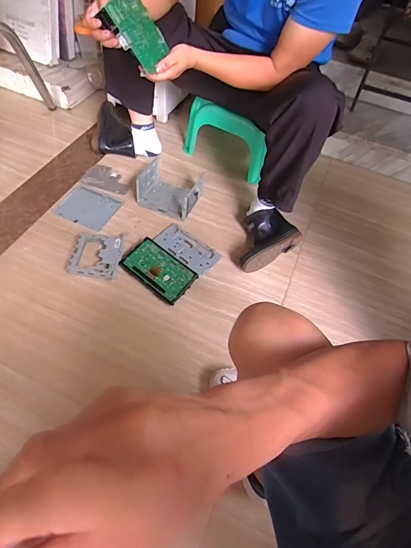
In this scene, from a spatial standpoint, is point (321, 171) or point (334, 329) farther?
point (321, 171)

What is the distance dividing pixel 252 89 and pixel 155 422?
0.927m

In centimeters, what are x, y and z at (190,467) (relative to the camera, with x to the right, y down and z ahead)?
(-0.7, 9.5, 16.8)

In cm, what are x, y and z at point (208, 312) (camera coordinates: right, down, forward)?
(0.8, 10.4, 93.4)

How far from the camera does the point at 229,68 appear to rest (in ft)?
2.784

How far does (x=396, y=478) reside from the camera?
13.82 inches

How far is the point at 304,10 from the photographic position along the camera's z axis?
77.7 centimetres

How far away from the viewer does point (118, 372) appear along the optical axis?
0.804 metres

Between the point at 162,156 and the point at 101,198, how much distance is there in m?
0.308

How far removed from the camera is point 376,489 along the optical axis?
0.347 meters

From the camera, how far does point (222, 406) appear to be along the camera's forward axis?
0.730 ft

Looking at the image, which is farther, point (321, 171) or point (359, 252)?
point (321, 171)

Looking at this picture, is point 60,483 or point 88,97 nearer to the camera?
point 60,483

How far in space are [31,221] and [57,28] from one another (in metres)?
0.861

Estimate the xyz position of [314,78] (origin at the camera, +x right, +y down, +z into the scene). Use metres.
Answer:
(0.250, -0.449, 0.786)

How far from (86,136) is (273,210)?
801mm

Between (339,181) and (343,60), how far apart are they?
462 millimetres

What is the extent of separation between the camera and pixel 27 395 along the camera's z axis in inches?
30.13

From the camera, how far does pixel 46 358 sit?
2.655ft

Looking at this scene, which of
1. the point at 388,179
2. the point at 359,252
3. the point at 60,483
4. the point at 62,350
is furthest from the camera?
the point at 388,179

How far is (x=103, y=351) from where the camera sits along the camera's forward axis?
0.826 meters

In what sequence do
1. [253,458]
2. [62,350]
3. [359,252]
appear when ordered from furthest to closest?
[359,252] > [62,350] > [253,458]

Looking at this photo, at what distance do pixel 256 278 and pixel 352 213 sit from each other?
1.500 ft
